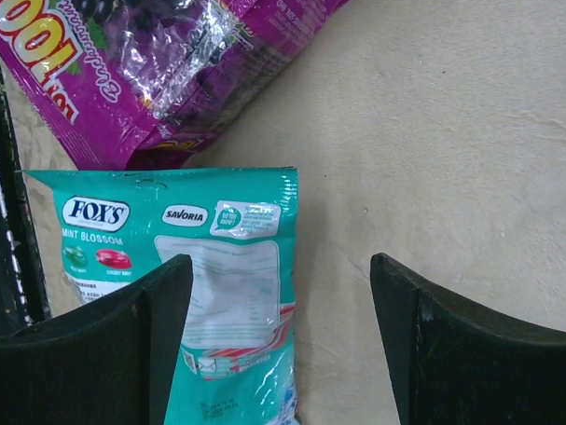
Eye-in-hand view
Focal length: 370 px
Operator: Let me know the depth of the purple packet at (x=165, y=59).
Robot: About 13.9 centimeters
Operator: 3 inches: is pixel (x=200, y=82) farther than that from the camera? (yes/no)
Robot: Yes
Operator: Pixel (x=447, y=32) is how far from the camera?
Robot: About 15.9 centimeters
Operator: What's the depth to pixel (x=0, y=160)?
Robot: About 25.3 centimeters
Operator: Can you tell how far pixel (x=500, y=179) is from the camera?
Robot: About 15.9 centimeters
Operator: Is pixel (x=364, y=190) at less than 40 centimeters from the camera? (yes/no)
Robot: Yes
